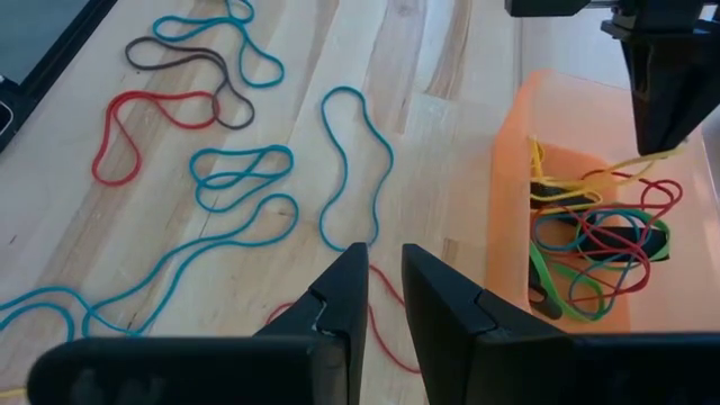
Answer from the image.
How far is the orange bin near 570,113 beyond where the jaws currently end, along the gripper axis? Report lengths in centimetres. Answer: Close to 20 cm.
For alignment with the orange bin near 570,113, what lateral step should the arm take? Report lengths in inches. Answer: Probably 6 in right.
